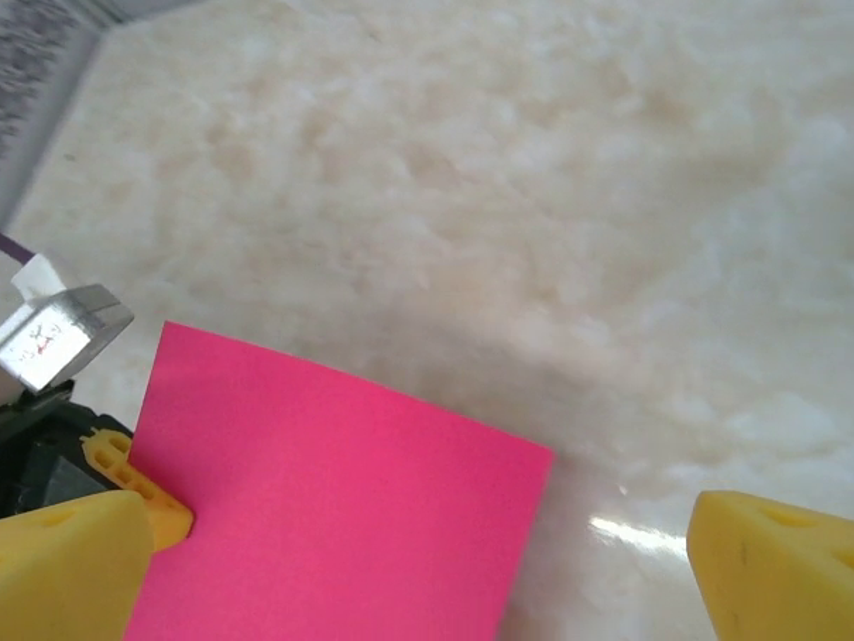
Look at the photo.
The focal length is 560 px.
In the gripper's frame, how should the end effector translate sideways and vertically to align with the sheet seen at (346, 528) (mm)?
It's 31 mm left and 122 mm down.

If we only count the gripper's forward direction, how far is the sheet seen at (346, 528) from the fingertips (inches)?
4.3 in in the pointing direction.

